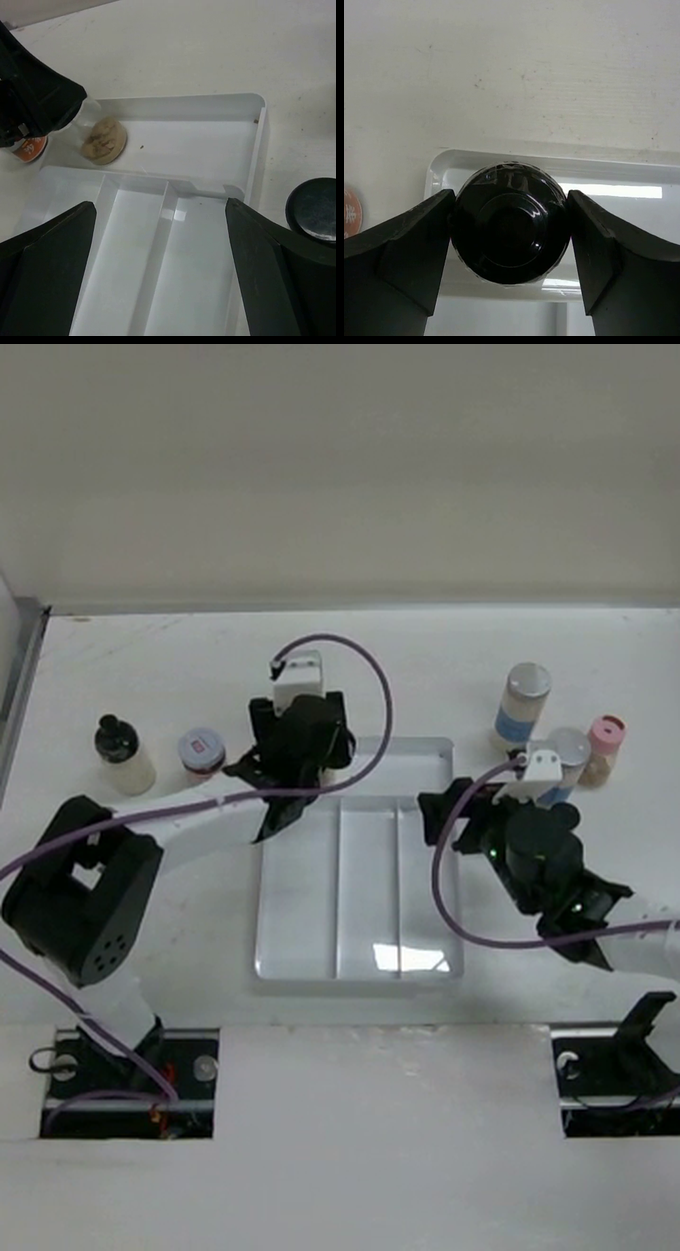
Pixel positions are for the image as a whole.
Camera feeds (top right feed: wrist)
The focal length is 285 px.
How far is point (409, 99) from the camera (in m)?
0.26
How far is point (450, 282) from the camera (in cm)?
22.1
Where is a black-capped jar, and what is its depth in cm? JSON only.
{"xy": [510, 222], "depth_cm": 12.0}
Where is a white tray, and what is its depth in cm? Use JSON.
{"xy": [656, 177], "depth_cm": 24.7}
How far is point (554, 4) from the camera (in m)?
0.29
